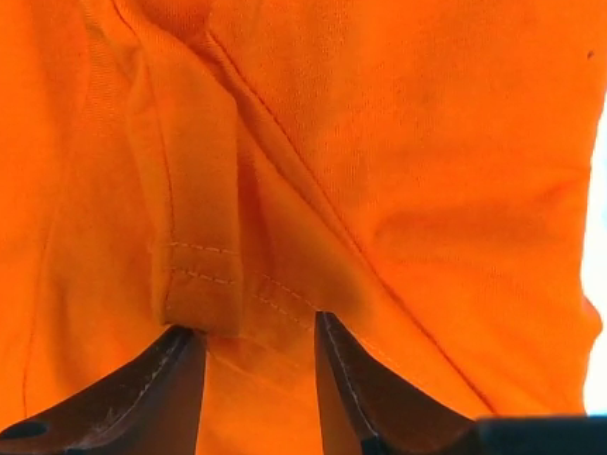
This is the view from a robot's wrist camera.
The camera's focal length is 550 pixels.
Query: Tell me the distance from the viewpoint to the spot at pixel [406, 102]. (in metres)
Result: 0.146 metres.
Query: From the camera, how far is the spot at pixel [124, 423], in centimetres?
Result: 7.6 centimetres.
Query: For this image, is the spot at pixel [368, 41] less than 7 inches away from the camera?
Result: Yes.
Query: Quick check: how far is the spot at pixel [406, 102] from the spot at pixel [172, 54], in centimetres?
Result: 6.0 centimetres.
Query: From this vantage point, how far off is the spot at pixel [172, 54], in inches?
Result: 5.1 inches.
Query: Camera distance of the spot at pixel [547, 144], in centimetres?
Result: 15.5 centimetres.
